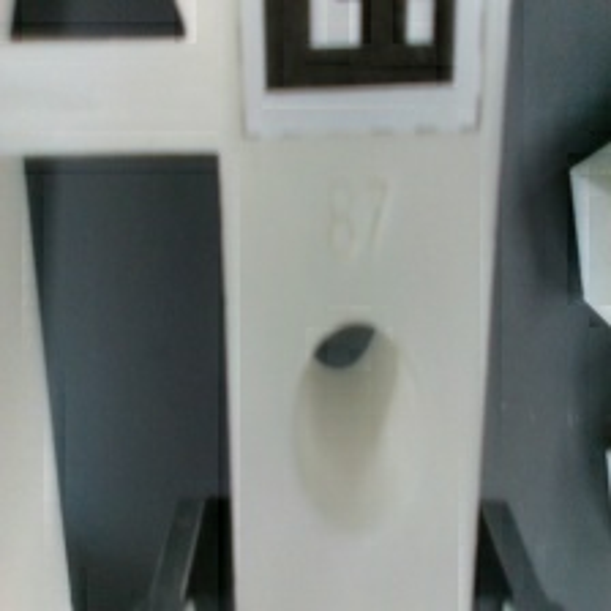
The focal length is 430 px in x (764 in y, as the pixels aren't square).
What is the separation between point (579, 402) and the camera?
0.166 metres

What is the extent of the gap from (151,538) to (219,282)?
2.55 inches

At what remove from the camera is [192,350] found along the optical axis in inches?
6.19

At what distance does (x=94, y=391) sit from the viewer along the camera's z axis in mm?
159

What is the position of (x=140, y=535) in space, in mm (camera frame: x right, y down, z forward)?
(-66, 52, 169)

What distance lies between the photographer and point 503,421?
0.167 metres

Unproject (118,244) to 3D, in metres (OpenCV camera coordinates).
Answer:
(-0.067, -0.011, 0.151)

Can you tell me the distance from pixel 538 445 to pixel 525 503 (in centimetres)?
1.5

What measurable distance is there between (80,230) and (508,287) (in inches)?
6.01

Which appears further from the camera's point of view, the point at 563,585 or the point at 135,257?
the point at 563,585

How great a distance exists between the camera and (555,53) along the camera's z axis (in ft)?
0.478

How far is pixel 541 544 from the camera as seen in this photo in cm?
17.6

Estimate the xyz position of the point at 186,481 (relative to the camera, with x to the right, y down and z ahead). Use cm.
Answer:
(-4.7, 3.9, 16.5)

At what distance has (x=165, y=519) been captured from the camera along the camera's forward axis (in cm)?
16.7

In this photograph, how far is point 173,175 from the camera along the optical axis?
0.147m

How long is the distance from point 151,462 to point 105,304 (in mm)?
37

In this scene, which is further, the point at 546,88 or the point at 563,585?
the point at 563,585

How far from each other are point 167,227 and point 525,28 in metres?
0.127

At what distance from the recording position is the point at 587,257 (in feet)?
0.502

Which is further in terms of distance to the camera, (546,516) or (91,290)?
(546,516)
